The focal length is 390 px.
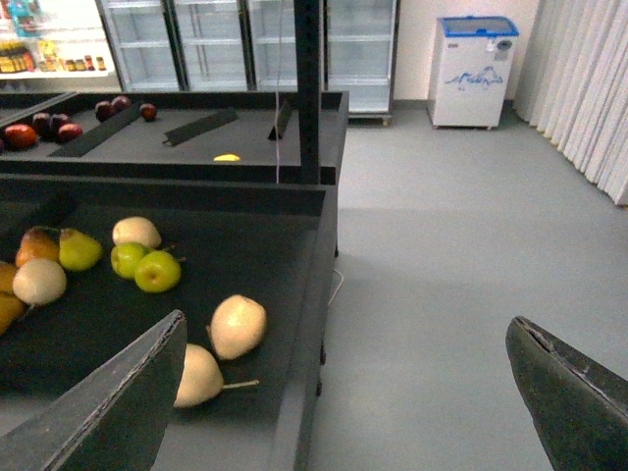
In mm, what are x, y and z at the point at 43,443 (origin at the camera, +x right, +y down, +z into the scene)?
(-42, 32, 60)

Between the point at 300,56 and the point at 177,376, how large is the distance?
0.784m

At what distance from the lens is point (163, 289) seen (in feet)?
2.303

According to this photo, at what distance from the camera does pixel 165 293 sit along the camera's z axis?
70.7 centimetres

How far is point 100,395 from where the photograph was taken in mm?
69

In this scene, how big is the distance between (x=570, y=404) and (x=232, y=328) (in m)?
0.524

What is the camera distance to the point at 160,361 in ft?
0.276

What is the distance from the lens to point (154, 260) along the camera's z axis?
2.281ft

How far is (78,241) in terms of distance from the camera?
2.438ft

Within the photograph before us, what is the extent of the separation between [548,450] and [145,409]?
0.286 feet

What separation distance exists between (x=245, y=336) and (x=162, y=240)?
15.40 inches

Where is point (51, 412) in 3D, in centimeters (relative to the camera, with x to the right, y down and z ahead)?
(-4.5, 2.9, 6.6)

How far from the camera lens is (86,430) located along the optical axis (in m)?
0.063

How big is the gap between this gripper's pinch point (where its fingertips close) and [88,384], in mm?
57

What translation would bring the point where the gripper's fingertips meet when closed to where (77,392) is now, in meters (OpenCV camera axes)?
(-0.051, 0.005, -0.030)

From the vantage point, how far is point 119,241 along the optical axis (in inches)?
29.39

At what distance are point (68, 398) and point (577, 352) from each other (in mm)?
101

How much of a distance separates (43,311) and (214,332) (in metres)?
0.346

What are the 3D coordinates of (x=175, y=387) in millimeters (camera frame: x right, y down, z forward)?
(-33, 35, 92)

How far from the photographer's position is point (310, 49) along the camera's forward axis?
76.2 centimetres
